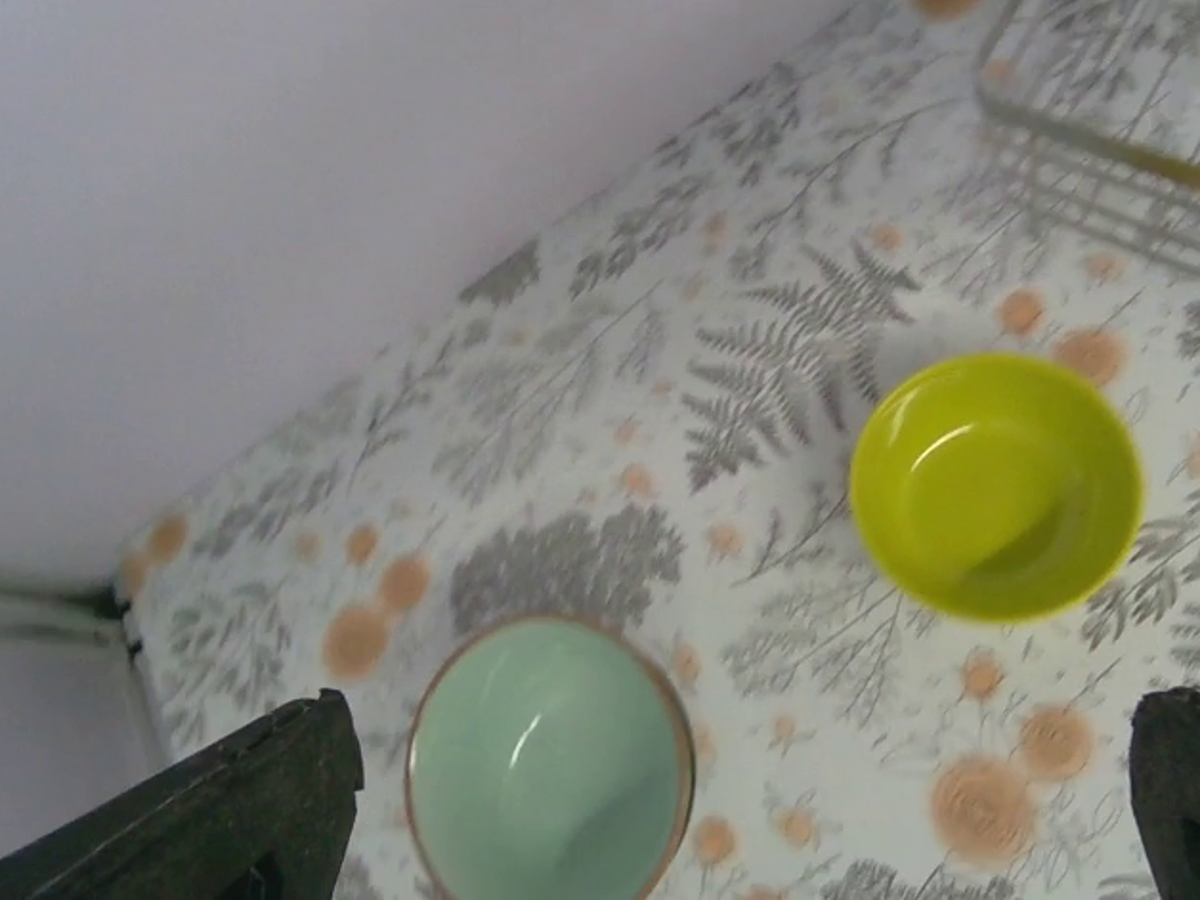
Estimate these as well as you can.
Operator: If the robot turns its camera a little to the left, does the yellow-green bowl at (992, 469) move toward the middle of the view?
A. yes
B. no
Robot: B.
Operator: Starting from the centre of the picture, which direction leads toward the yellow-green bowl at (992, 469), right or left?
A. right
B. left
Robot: A.
